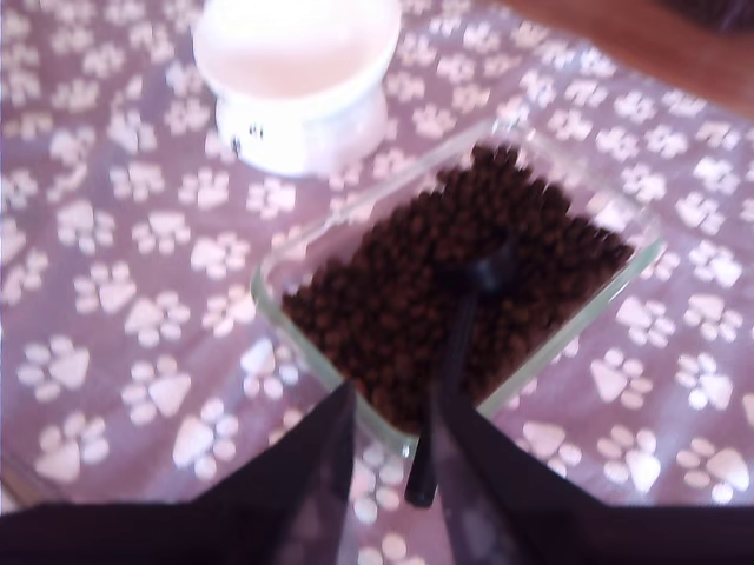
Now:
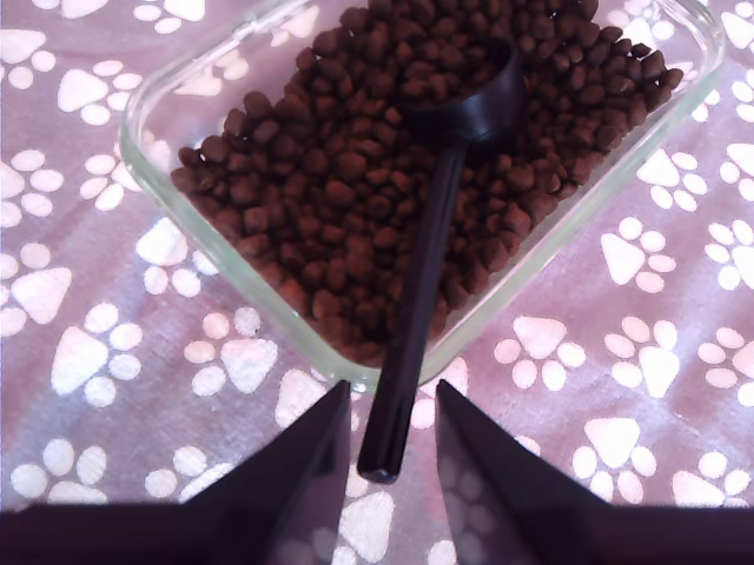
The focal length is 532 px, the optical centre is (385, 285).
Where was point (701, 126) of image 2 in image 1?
[666, 282]
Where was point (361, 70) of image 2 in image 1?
[405, 243]
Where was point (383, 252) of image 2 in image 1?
[420, 365]
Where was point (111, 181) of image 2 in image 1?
[225, 316]
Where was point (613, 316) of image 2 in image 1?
[603, 425]
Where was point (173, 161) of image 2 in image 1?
[280, 301]
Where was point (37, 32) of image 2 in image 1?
[179, 214]
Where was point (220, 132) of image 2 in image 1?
[309, 283]
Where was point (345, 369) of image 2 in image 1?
[395, 438]
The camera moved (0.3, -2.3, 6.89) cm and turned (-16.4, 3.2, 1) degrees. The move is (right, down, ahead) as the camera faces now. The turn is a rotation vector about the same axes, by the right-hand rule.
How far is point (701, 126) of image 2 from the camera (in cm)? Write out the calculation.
In image 1: (666, 282)
Lens distortion: small
With the camera's turn undone = (666, 282) rotated by (16.4, -3.2, -1) degrees = (639, 123)
Parallax in x = 639 - 701 = -62 px
Pixels from centre = 639 - 385 = 254 px
Depth = (focal length * move right - pixels from centre * move ahead) / parallax = (532 * 0.3 - 254 * 6.89) / (-62) = (159.6 - 1750.06) / (-62) = -1590.46 / (-62) = 25.7 cm
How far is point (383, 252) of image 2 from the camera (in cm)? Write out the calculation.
In image 1: (420, 365)
Lens distortion: small
With the camera's turn undone = (420, 365) rotated by (16.4, -3.2, -1) degrees = (390, 211)
Parallax in y = 211 - 252 = -41 px
Pixels from centre = 211 - 285 = -74 px
Depth = (focal length * move down - pixels from centre * move ahead) / parallax = (532 * (-2.3) - (-74) * 6.89) / (-41) = (-1223.6 - (-509.86)) / (-41) = -713.74 / (-41) = 17.4 cm
